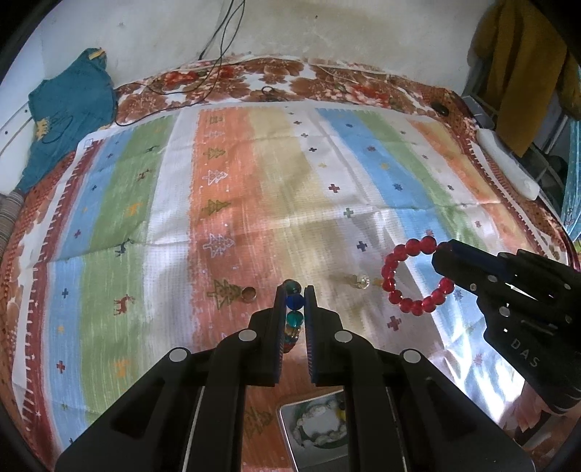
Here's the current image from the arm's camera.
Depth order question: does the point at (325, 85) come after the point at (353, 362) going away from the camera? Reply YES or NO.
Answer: YES.
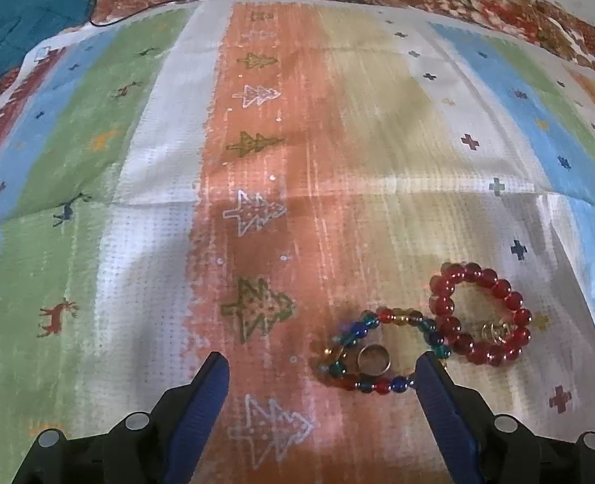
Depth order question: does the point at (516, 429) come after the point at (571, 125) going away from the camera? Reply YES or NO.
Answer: NO.
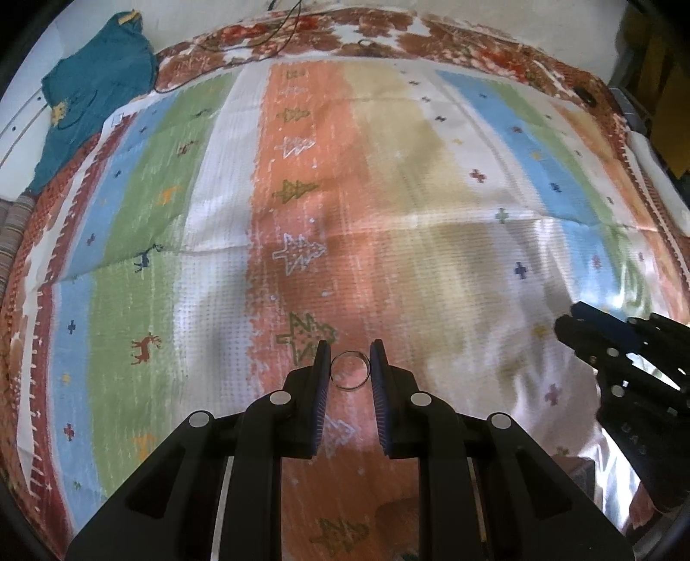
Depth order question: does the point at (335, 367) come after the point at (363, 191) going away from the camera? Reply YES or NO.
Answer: NO.
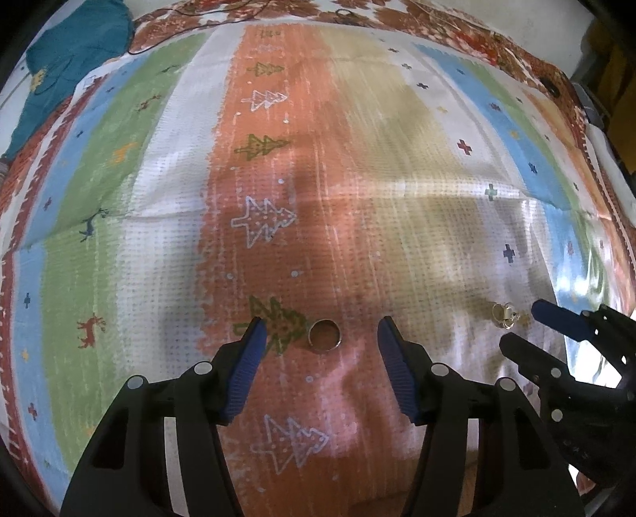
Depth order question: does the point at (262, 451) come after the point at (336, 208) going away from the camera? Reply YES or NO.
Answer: NO.
